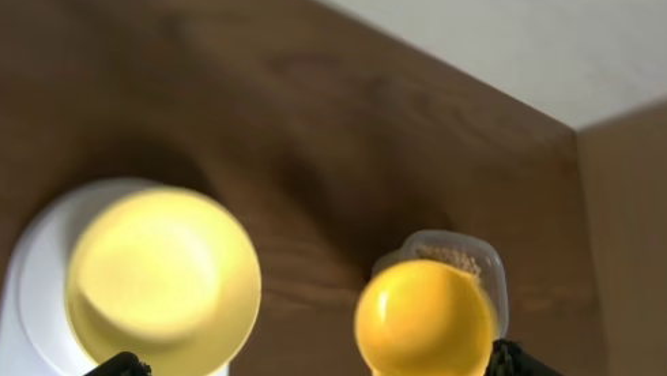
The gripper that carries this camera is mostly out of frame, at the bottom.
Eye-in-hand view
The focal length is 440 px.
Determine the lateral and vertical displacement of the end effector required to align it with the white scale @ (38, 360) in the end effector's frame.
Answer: left 17.2 cm; down 12.5 cm
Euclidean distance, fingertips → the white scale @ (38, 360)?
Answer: roughly 25.0 cm
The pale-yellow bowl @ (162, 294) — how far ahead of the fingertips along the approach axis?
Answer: roughly 17.9 cm
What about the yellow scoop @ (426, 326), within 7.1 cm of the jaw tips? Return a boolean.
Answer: false
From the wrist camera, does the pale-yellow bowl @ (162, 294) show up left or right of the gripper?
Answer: left
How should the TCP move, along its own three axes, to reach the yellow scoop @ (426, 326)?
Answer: right 5.5 cm; down 7.6 cm; forward 10.7 cm
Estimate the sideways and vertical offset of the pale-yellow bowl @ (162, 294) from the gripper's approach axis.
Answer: left 10.7 cm; down 10.9 cm
